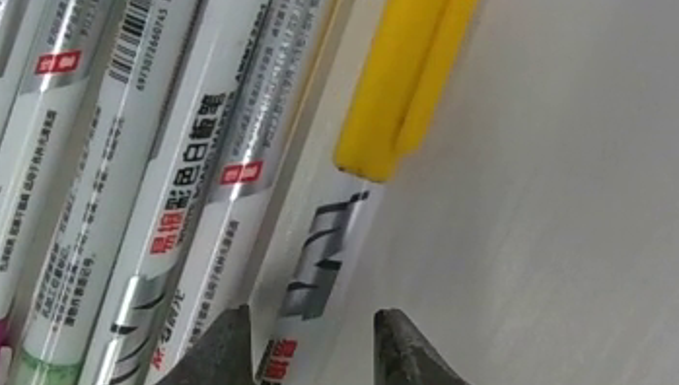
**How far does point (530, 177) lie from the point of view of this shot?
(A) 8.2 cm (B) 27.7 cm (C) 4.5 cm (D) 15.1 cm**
D

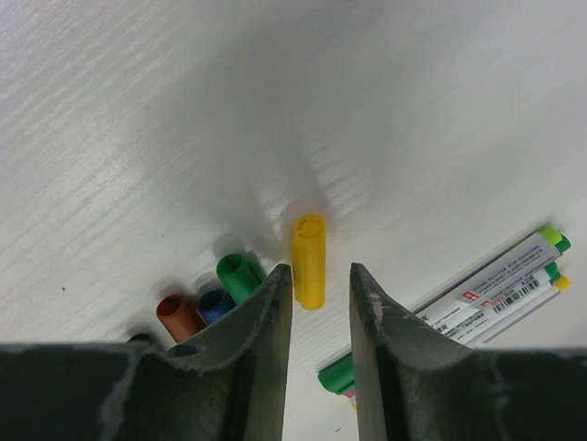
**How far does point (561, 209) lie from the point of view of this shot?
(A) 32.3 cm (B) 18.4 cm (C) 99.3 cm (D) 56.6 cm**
B

